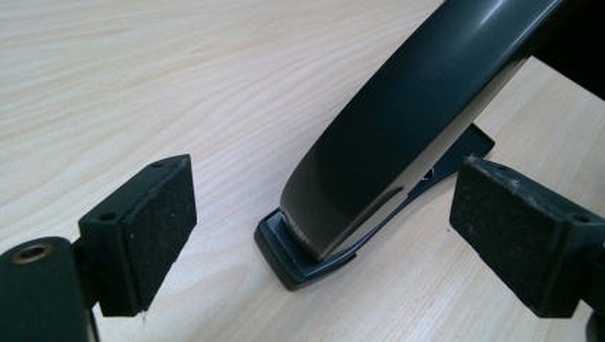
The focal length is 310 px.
i need the depth for pixel (271, 134)
9.9 inches
Is pixel (248, 110) nearer to the camera than pixel (465, 37), or the other way round?
pixel (465, 37)
what depth is pixel (430, 272) at
8.3 inches
Give the depth of pixel (353, 328) relative to the camera.
7.1 inches
Where along the depth axis is pixel (164, 322), counting from the camera?
6.4 inches
Compute the depth of pixel (277, 297) in camera coordinates.
7.1 inches
If you measured straight from pixel (248, 110) to pixel (271, 134) with a ruler, what would you get?
1.2 inches
